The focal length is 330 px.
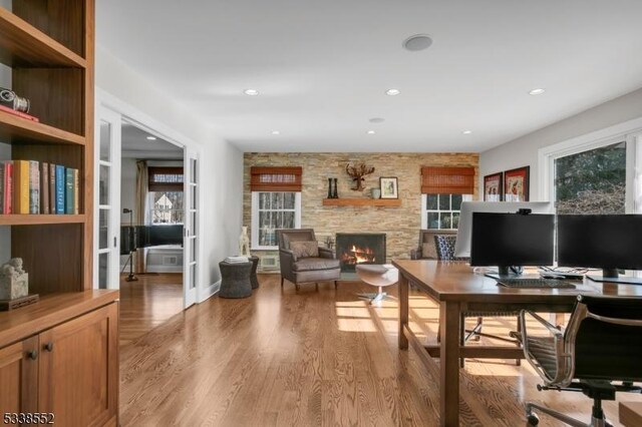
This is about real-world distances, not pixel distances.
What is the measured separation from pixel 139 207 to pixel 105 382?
575cm

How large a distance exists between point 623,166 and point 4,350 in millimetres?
4992

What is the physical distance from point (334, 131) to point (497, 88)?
2.32 m

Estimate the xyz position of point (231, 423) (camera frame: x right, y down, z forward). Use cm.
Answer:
(-52, 121, 190)

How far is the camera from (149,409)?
6.69ft

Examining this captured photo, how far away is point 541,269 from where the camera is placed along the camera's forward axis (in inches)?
113

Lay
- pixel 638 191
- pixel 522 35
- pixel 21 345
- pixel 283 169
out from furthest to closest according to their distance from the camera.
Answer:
1. pixel 283 169
2. pixel 638 191
3. pixel 522 35
4. pixel 21 345

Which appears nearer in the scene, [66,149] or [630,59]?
[66,149]

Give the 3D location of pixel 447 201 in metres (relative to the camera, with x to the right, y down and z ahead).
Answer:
(2.58, -0.23, 6.74)

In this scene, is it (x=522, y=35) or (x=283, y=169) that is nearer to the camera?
(x=522, y=35)

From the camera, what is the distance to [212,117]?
4.33m

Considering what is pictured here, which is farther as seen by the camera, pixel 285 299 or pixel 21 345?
pixel 285 299

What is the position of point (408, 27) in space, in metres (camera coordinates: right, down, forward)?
(0.59, -1.24, 2.21)

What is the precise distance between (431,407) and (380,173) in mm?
5036

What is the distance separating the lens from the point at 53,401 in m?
1.35

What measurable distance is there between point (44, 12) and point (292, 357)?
9.14ft

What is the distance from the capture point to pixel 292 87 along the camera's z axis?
325cm

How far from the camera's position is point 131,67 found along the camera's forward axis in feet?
9.37

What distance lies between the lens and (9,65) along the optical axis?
5.59ft

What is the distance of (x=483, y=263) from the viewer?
2.21 meters

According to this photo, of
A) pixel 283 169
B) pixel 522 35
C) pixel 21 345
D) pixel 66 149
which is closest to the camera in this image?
pixel 21 345

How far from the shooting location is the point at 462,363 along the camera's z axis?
269 cm

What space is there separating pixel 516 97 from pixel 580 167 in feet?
4.92
